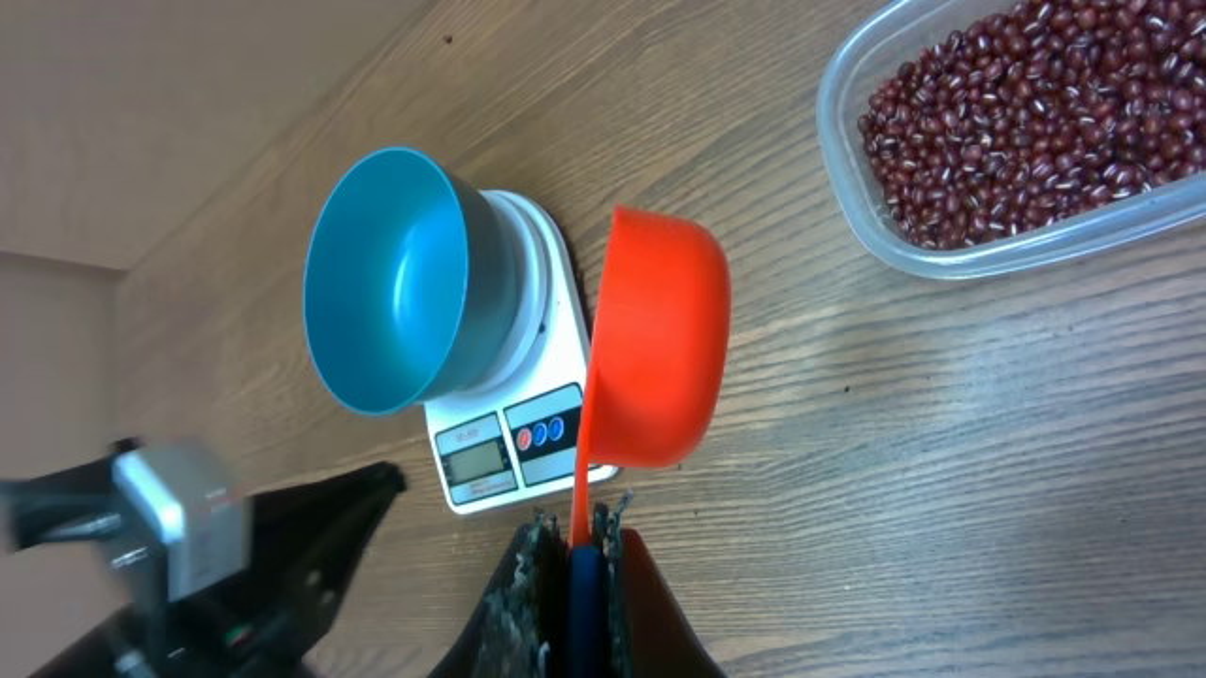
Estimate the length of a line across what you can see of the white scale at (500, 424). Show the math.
Actual size ≈ 21.5 cm
Edge pixels: (490, 507), (529, 201)
Apparent size = √((529 - 490)² + (507 - 201)²) = 308 px
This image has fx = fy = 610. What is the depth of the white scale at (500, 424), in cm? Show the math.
Distance from the camera = focal length · actual size / apparent size = 610 · 21.5 / 308 = 42.6 cm
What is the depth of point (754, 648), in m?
0.33
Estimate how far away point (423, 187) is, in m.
0.41
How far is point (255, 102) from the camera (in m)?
0.62
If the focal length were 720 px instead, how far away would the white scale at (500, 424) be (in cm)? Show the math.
Distance from the camera = focal length · actual size / apparent size = 720 · 21.5 / 308 = 50.3 cm
